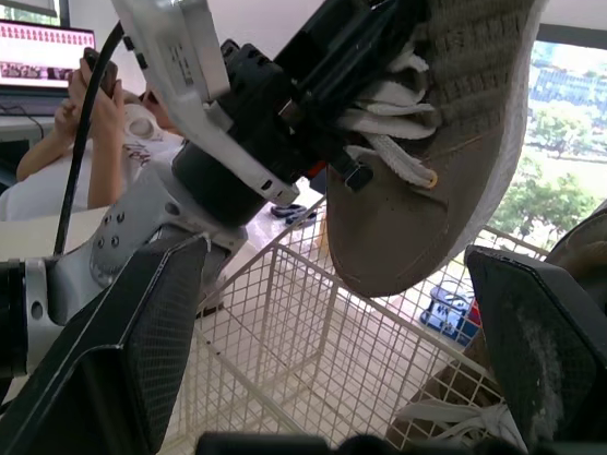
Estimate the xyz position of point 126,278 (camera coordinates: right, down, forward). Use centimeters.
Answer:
(-3.1, 0.9, 7.4)

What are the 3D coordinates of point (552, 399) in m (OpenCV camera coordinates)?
(0.040, 0.028, 0.067)

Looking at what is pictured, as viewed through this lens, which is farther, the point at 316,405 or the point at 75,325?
the point at 316,405

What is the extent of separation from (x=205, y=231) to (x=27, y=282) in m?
0.092

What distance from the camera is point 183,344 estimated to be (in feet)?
0.282

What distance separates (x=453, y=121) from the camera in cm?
16.2

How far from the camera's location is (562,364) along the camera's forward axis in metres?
0.065

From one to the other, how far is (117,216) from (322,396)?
31.3cm

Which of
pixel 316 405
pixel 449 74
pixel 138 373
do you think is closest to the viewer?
pixel 138 373

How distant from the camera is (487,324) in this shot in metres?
0.091

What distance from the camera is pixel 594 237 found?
158 millimetres

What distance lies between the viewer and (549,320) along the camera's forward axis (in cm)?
7.0

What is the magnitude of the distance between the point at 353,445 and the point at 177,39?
0.128m

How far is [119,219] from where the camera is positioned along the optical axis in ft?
0.650

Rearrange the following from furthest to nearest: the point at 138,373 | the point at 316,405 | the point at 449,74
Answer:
the point at 316,405
the point at 449,74
the point at 138,373

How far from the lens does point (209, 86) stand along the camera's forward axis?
5.78 inches

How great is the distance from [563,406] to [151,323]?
6.7 centimetres

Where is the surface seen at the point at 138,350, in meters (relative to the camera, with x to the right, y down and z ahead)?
(-0.025, 0.019, 0.064)

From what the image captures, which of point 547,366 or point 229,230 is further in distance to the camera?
point 229,230

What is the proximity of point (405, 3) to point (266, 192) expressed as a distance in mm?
88

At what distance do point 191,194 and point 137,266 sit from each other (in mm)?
117

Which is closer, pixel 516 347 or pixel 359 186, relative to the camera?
pixel 516 347

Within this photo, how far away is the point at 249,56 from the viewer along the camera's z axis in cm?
17.1
